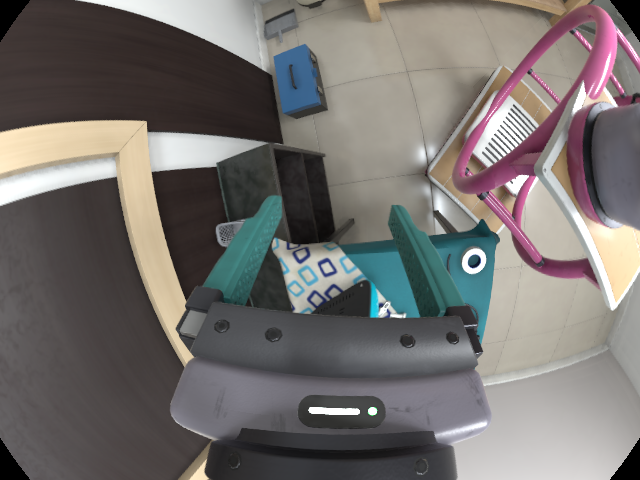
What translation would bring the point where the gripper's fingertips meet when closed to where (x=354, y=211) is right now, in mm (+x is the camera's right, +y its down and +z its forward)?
(189, -144, 1140)

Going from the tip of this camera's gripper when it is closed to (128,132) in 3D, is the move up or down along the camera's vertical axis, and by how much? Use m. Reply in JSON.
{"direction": "up", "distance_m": 0.273}

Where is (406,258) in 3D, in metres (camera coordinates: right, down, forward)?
(0.049, 0.011, 0.123)

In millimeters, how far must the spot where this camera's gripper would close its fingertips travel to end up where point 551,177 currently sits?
303

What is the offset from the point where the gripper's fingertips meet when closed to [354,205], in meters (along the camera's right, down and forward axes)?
(0.188, -0.178, 1.130)

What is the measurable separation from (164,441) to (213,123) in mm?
1193

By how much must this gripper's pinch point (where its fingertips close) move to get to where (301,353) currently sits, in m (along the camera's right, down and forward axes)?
(-0.017, 0.051, -0.114)

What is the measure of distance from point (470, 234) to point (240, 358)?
2.042ft

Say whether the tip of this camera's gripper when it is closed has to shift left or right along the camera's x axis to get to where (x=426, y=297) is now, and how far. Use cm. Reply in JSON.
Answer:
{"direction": "right", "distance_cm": 3.6}

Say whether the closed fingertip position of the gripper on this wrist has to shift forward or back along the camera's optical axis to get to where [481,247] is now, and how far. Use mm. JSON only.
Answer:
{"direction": "forward", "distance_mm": 298}

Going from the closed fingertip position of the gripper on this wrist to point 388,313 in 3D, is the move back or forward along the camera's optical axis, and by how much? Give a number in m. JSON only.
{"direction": "forward", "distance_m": 0.434}

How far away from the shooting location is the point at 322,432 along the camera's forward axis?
3.5 centimetres

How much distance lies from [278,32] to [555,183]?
5.512 feet

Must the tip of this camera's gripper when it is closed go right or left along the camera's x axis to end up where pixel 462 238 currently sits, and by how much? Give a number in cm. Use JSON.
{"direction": "right", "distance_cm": 34.4}

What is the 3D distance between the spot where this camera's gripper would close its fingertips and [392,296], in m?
0.49

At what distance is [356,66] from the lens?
103.9cm

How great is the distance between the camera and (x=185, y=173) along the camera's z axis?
664 millimetres

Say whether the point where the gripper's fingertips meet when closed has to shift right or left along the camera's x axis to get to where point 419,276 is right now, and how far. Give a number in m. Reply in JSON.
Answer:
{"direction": "right", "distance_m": 0.036}

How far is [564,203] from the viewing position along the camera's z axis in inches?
7.04

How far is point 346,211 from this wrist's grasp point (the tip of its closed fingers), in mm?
1175
